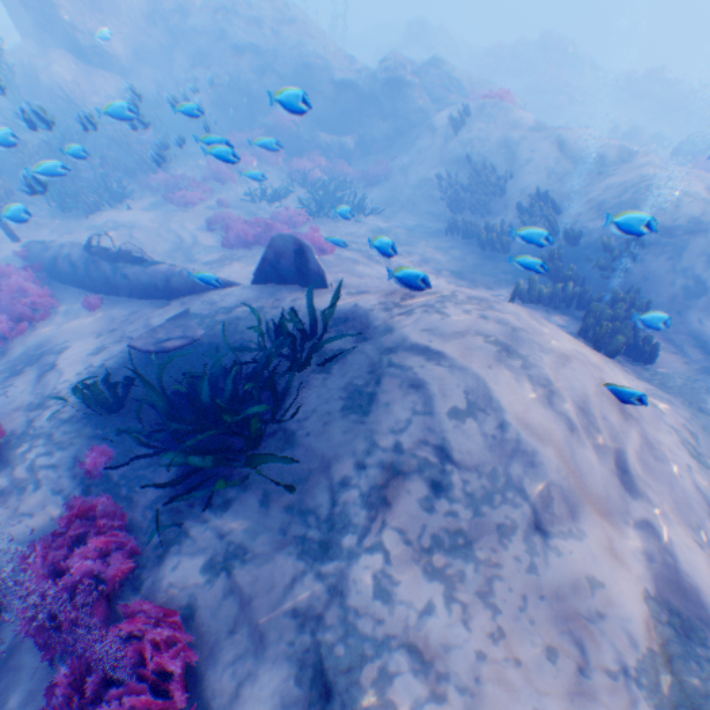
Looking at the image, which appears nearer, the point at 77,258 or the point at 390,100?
the point at 77,258

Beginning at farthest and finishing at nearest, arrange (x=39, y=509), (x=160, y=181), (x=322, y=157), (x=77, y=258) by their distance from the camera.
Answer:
(x=322, y=157) → (x=160, y=181) → (x=77, y=258) → (x=39, y=509)

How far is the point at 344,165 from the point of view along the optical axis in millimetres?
19075

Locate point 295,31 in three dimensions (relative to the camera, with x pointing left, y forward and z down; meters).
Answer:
(2.89, 22.26, -15.94)

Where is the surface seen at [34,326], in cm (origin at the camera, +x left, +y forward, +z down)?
(709, 990, -61)

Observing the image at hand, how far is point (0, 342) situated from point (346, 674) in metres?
9.60

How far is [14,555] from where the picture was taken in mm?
4708

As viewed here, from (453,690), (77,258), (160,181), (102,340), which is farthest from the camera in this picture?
(160,181)

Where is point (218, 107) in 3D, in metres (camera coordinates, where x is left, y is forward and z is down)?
(6.14, 20.38, -11.18)

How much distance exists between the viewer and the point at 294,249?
310 inches

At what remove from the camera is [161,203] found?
53.1ft

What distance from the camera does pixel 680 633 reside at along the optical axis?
11.2ft

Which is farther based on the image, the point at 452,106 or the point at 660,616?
the point at 452,106

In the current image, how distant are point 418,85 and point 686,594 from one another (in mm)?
20520

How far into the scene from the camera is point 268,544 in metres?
4.06

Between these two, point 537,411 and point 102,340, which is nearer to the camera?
point 537,411

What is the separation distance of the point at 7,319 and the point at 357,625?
32.2 ft

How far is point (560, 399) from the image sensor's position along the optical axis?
446 centimetres

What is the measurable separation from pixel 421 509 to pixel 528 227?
5.39 m

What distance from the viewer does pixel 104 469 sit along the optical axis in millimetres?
5337

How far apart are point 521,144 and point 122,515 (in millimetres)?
16128

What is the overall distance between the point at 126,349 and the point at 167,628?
522 cm

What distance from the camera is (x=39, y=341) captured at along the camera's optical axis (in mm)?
9149
